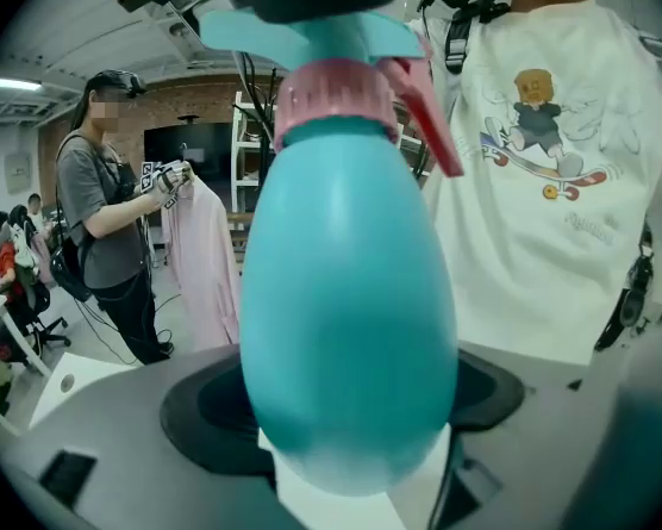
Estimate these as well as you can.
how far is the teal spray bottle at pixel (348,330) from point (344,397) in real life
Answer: That's roughly 22 mm.
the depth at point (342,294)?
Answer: 50 mm or so.
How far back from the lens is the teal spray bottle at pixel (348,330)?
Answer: 50 mm from the camera.
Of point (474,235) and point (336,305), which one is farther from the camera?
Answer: It's point (474,235).
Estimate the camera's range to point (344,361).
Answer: The depth is 49 mm.
